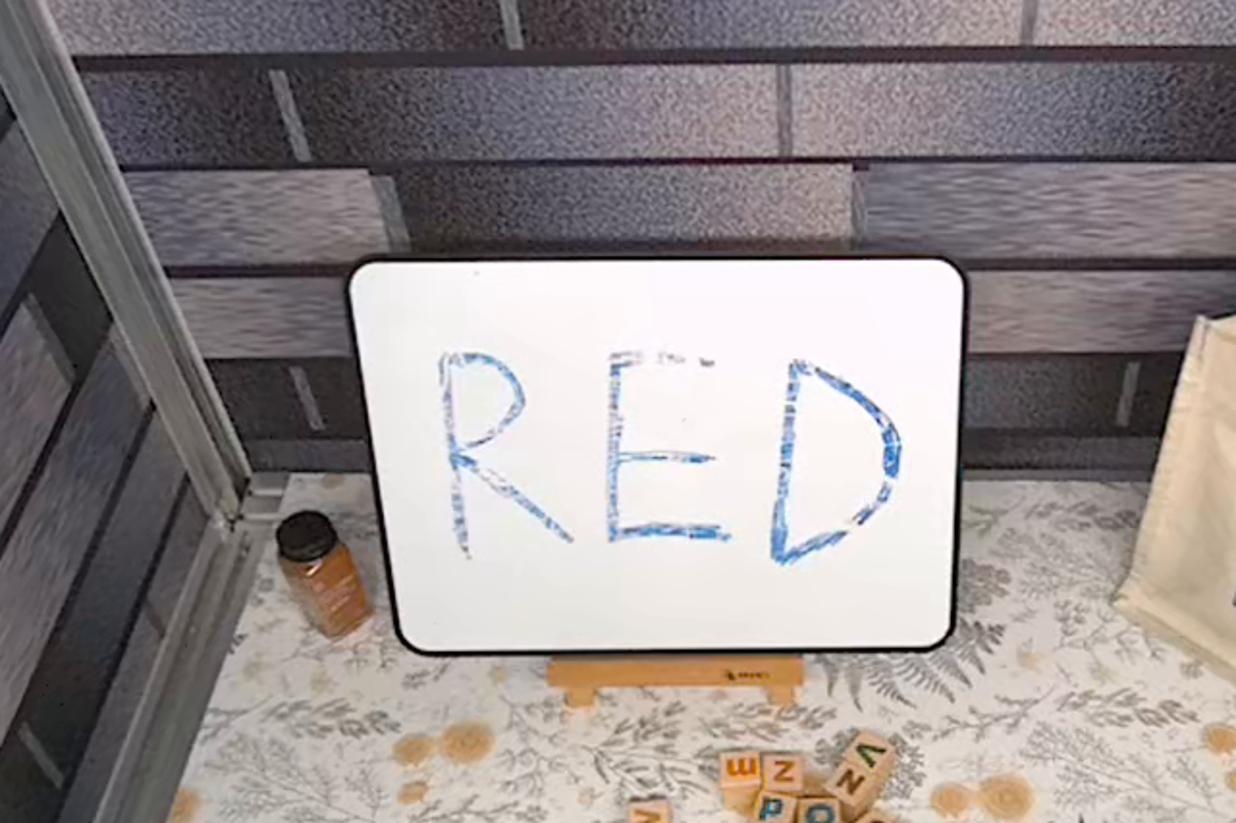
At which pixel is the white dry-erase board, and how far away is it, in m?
(581, 453), 0.984 m
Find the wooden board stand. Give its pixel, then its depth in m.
(781, 679), 1.058 m
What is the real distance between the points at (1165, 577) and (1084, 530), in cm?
12.4
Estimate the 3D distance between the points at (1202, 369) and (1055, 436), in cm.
31.6
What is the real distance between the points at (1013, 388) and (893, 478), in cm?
26.1
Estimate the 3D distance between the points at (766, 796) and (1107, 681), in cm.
29.5
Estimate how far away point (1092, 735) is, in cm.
106.5
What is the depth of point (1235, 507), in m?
0.99
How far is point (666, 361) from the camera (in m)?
0.96
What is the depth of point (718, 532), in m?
1.01
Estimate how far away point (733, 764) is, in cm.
101.8
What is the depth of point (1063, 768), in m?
1.05
